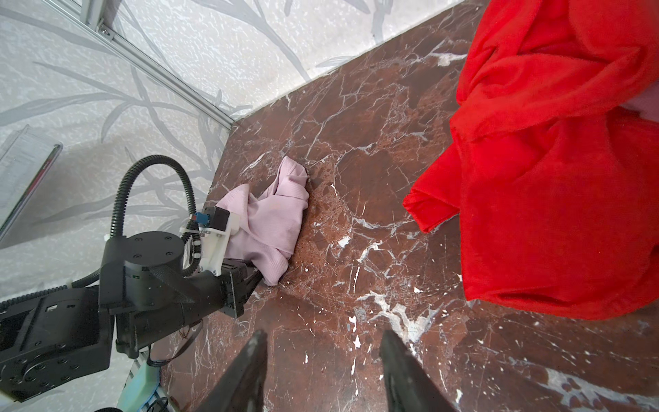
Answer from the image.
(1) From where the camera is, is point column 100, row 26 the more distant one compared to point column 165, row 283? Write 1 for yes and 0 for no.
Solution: 1
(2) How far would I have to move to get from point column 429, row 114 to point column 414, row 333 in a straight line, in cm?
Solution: 26.9
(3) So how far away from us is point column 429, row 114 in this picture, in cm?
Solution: 33.0
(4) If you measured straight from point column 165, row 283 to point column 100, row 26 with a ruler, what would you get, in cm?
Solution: 72.1
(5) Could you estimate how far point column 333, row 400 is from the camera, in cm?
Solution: 27.7
